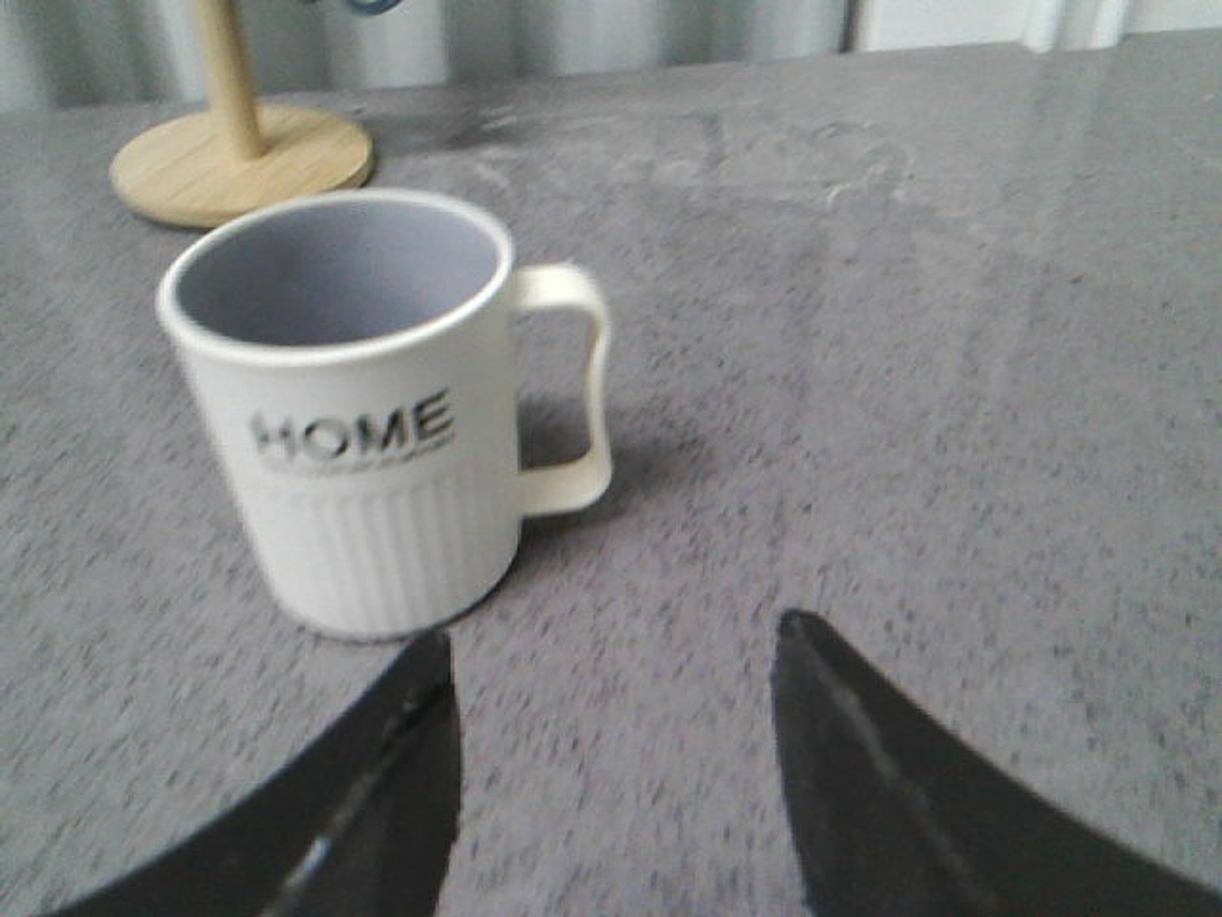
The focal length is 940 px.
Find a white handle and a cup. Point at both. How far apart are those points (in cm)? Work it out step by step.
White handle: pixel (558, 488), depth: about 29.3 cm
Cup: pixel (337, 323), depth: about 27.4 cm
Offset across the image: about 8.0 cm
Depth offset = 29.3 - 27.4 = 1.9 cm
Straight-line distance = sqrt(offset across the image^2 + depth offset^2) = sqrt(8.0^2 + 1.9^2) = 8.2 cm
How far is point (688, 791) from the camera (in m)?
0.228
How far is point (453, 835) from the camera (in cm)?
10.4
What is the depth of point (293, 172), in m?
0.479
